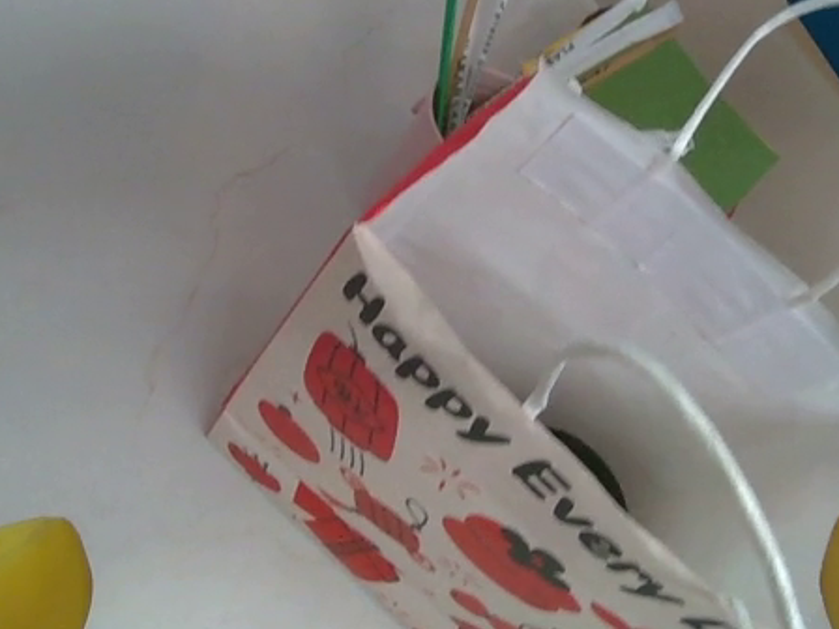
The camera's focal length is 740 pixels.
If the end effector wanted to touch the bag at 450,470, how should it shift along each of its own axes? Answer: 0.001 m to the right, 0.092 m down, 0.125 m forward
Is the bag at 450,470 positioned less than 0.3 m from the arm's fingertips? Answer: yes
